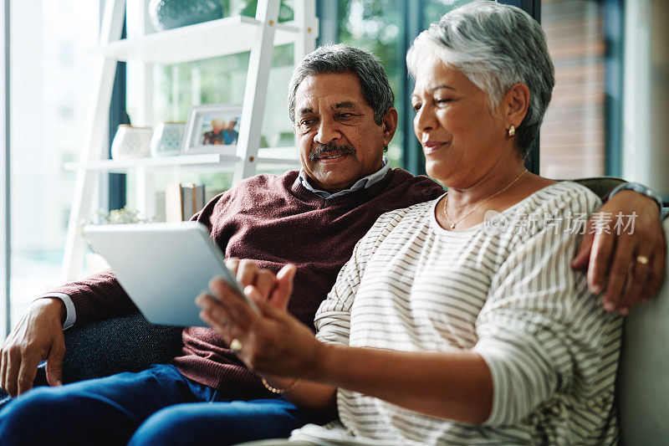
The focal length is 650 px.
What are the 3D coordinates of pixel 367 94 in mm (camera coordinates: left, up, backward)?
(-81, 314, -1596)

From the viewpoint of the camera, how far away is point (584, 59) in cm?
513

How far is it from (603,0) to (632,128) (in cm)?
105

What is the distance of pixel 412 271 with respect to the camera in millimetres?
1187

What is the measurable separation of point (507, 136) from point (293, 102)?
0.66m

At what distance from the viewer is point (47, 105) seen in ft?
10.2

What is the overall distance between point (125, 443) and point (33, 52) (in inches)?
94.0

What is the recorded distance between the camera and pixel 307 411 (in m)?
1.25

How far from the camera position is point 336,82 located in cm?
157

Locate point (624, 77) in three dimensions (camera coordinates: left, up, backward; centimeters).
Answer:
(-225, 113, -505)

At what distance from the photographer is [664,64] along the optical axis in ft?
16.2

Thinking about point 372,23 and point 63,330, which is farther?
point 372,23

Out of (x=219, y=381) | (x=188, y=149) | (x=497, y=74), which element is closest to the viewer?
(x=497, y=74)

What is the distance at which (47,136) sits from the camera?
124 inches

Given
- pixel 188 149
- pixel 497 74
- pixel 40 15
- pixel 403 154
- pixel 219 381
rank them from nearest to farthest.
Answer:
1. pixel 497 74
2. pixel 219 381
3. pixel 188 149
4. pixel 40 15
5. pixel 403 154

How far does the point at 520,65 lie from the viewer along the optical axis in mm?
1136

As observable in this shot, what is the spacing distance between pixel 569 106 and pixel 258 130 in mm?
3718

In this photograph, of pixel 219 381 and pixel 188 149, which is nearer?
pixel 219 381

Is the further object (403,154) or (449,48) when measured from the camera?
(403,154)

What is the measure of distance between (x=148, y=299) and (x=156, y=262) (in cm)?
16

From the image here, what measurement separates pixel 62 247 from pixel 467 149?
2.73 meters

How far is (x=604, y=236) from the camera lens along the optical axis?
98 cm

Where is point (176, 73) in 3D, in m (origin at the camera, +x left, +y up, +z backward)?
(0.78, 0.74, -3.22)
